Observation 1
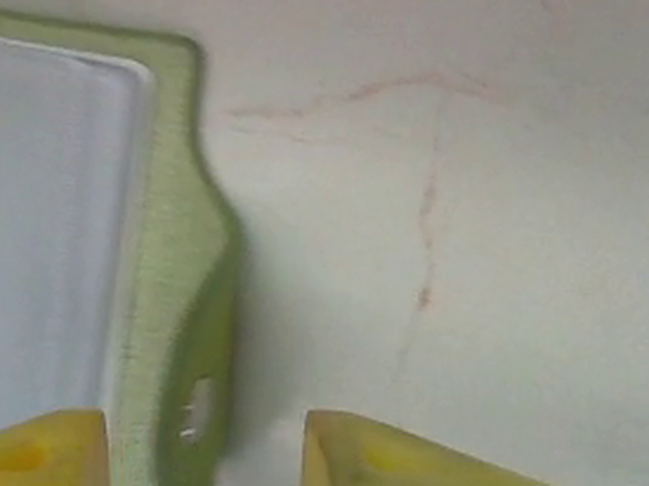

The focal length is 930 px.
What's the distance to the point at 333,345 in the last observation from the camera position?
Approximately 162 mm.
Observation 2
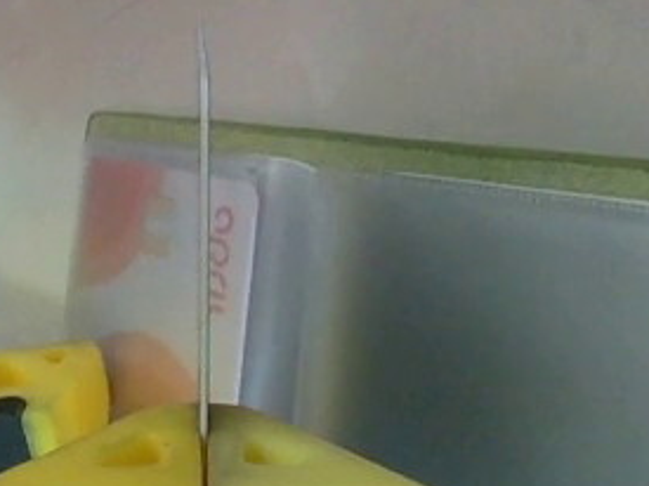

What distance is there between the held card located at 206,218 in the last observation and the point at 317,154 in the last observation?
Around 22 mm, point to point.
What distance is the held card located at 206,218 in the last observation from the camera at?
161 mm.
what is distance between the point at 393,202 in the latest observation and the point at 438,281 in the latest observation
My estimate is 14 mm.
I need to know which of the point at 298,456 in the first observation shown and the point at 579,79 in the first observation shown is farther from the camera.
The point at 298,456 in the first observation shown sits farther back.
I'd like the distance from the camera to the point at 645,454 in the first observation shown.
About 151 mm from the camera.
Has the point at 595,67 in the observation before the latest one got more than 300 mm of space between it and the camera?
No.
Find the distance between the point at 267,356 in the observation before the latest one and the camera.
Maybe 167 mm.
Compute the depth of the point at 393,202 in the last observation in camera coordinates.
Its depth is about 147 mm.
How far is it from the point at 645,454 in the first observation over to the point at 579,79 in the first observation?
Roughly 57 mm.
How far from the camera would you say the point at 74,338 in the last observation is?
Depth: 197 mm.
